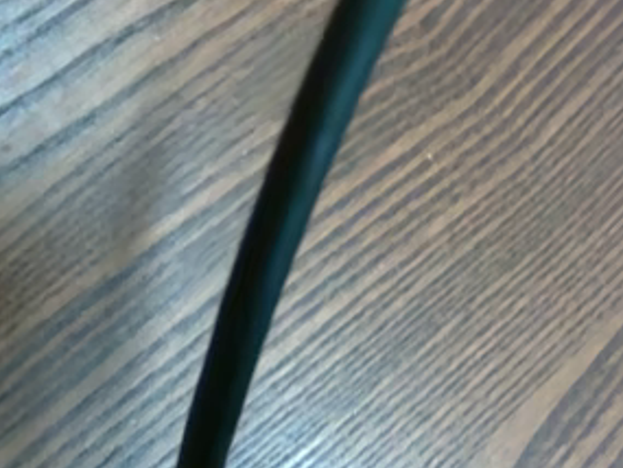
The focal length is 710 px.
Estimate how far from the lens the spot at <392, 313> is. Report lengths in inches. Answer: 6.6 inches
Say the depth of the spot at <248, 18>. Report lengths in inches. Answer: 5.9 inches
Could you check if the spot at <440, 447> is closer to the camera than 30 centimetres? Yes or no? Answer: yes
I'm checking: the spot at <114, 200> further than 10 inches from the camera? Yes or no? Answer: no
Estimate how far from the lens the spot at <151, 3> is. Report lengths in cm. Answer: 14.0 centimetres
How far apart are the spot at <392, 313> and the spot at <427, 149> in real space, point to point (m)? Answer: 0.038 metres
